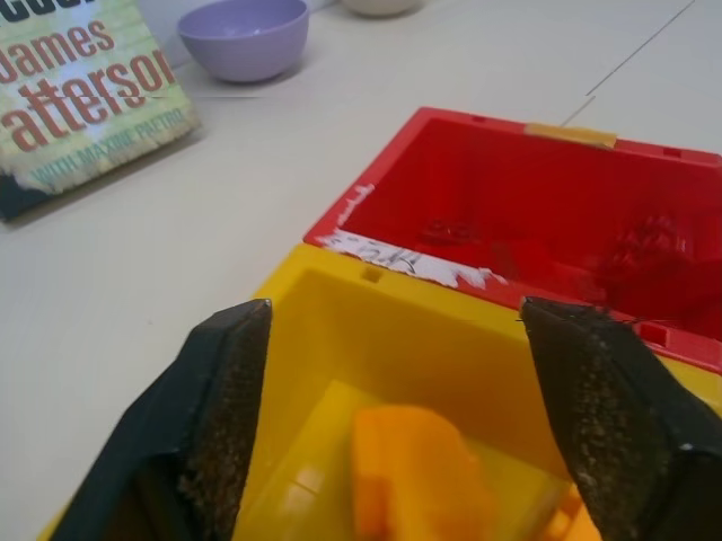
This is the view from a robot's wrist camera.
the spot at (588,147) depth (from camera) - 7.6 in
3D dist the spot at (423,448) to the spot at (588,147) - 5.7 in
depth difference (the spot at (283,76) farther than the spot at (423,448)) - 12.9 in
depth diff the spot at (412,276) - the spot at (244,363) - 2.8 in
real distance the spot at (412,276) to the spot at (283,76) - 15.6 in
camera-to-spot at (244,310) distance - 3.6 in
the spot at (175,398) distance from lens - 2.5 in
